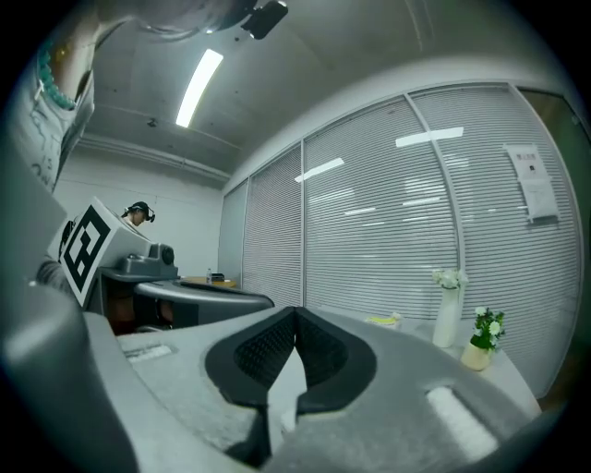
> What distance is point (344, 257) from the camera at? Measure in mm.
1005
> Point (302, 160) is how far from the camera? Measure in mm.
1393
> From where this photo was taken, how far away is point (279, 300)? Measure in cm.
138.8
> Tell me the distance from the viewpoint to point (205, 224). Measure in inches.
104.6
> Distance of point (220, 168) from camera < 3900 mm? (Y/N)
Y
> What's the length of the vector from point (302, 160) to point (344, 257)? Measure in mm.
1090
